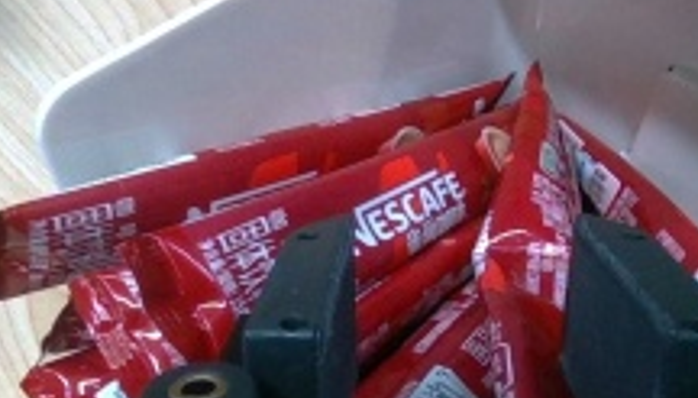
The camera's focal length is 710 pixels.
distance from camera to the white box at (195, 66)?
0.140m
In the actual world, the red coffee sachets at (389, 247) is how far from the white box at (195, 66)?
0.051m
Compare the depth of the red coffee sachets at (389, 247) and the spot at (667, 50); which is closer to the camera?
the red coffee sachets at (389, 247)
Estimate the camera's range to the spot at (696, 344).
0.063m
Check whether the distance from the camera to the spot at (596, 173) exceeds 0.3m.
no
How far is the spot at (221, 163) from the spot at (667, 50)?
0.110m
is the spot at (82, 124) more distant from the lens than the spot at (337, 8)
no
